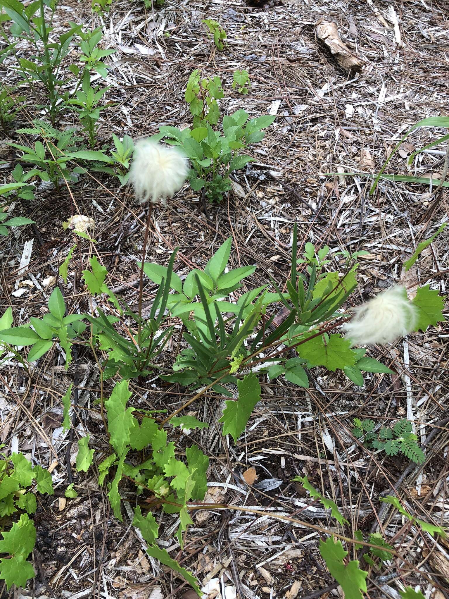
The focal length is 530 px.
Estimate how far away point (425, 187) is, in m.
0.626
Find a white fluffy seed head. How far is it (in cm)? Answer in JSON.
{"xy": [382, 318], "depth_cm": 35.3}
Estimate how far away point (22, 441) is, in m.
0.455
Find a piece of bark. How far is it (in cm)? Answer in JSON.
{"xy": [337, 46], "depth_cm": 74.4}
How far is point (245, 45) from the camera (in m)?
0.759
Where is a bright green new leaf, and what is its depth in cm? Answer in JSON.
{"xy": [119, 417], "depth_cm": 38.3}
